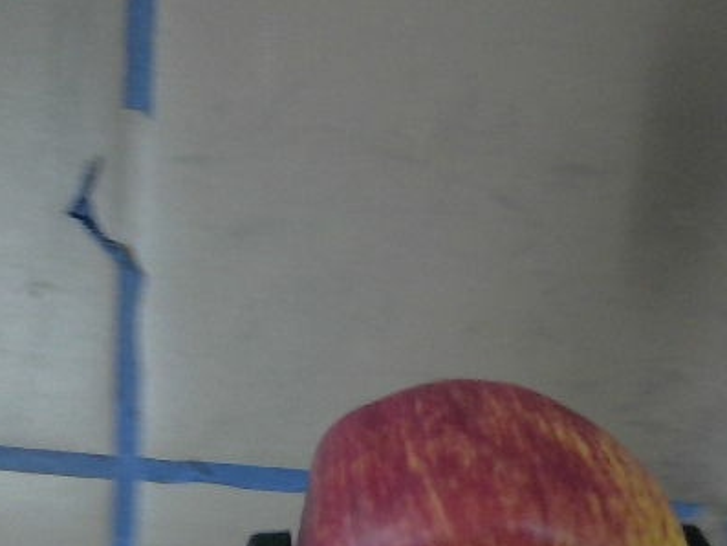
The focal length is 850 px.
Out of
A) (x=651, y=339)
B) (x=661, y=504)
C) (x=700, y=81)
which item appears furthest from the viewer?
(x=651, y=339)

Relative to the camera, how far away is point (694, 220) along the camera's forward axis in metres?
0.291

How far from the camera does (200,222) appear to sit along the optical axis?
0.303 metres

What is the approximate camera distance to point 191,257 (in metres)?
0.307

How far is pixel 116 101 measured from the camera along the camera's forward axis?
0.295 meters

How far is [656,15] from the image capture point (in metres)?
0.275

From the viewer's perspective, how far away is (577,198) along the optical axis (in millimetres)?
292

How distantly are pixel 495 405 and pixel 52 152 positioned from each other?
0.717 feet

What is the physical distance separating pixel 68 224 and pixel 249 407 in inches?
3.65

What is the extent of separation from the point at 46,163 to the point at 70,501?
0.426ft

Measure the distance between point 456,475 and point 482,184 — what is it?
18.5 centimetres

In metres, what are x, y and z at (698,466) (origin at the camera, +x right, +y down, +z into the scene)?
(0.126, 0.073, 0.314)

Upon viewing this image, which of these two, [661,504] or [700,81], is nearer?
[661,504]

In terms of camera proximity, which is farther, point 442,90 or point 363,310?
point 363,310

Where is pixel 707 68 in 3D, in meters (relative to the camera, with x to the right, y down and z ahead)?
(0.116, -0.069, 0.278)

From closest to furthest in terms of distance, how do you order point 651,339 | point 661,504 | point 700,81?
point 661,504 → point 700,81 → point 651,339

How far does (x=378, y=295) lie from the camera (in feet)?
1.003

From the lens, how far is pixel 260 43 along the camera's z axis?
28.6 cm

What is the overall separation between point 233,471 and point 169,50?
15.6 centimetres

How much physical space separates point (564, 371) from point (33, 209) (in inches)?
7.83

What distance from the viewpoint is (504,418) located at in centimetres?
13.2

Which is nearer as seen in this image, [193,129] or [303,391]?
[193,129]

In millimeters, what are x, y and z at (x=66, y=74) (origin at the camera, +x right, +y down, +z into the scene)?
(-101, -68, 294)
